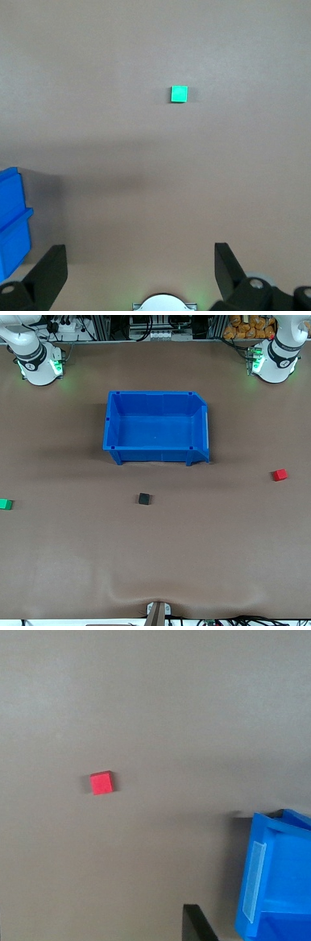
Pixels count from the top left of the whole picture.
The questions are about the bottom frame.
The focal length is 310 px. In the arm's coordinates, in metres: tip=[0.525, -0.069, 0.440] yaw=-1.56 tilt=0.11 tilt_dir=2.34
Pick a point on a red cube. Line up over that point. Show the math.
Red cube: pixel (101, 782)
Going straight down, the gripper lands at: (124, 802)
Offset right in the picture ≈ -0.039 m
Offset up in the picture ≈ 0.039 m
Picture right, in the arm's axes = (cos(yaw), sin(yaw)) = (cos(-1.56), sin(-1.56)) = (0.011, -1.000)
Picture up, in the arm's axes = (-sin(yaw), cos(yaw)) = (1.000, 0.011)
Move = offset right * picture right + offset up * picture up = -0.039 * (0.011, -1.000) + 0.039 * (1.000, 0.011) = (0.039, 0.039) m
Goal = tip + move = (0.525, -0.069) + (0.039, 0.039) = (0.564, -0.030) m
Distance to move = sqrt(0.039^2 + 0.039^2) = 0.055 m
Lined up already (within 0.02 m)? 0.055 >= 0.02, so no
